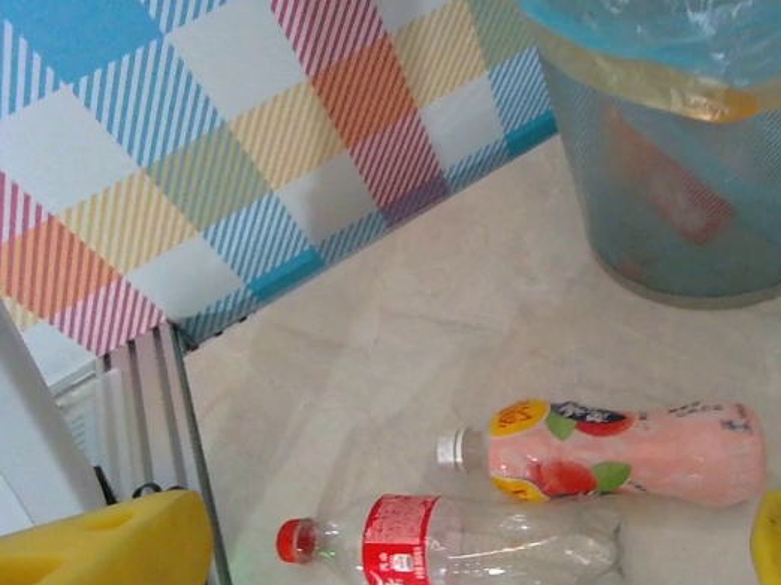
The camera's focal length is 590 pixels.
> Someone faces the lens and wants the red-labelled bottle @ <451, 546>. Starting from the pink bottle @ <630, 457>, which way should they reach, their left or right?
Right
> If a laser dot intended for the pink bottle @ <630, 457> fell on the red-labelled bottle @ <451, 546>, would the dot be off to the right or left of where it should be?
Left
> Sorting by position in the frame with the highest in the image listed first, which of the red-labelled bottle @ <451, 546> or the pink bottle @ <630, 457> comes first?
The pink bottle
